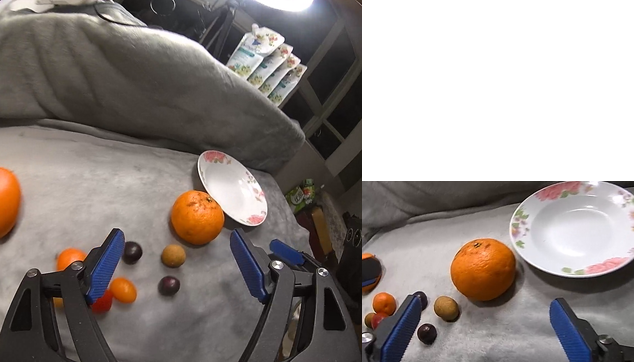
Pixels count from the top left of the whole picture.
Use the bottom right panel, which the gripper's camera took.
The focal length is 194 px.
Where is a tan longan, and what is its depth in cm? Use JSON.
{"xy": [446, 307], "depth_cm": 20.7}
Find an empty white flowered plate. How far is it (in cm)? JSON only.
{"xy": [583, 228], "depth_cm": 23.1}
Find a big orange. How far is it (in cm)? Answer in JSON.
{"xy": [483, 268], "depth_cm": 18.9}
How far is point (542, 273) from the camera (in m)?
0.21
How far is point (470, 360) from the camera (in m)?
0.17
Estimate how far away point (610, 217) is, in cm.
21.7
